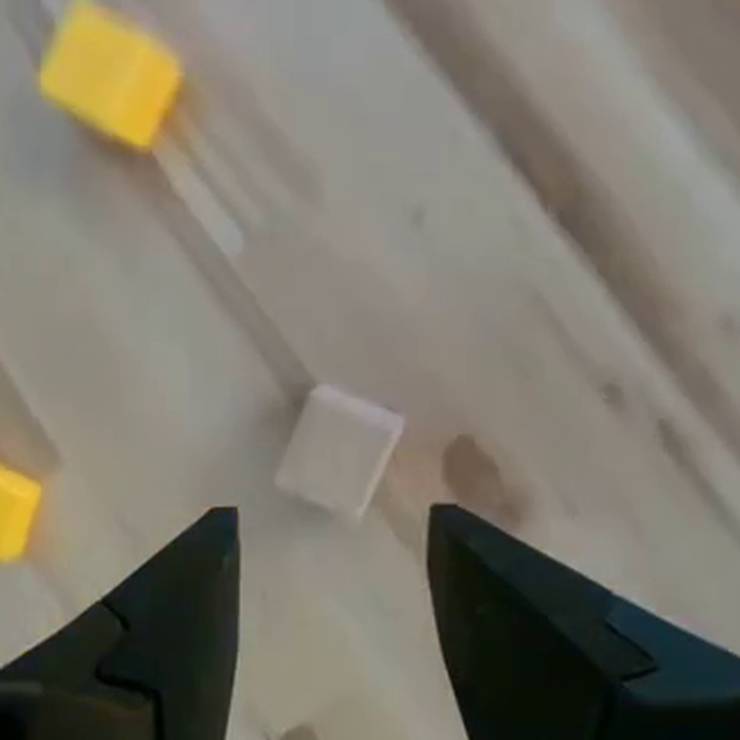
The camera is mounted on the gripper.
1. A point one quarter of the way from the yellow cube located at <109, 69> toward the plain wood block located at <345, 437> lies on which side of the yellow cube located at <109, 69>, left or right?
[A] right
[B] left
A
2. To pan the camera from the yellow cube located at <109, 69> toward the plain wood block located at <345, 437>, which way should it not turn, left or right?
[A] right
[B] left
B
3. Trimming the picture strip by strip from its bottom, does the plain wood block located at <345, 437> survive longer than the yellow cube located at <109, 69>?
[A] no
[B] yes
A
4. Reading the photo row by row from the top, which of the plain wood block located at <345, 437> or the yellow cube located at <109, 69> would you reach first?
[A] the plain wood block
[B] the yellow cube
B
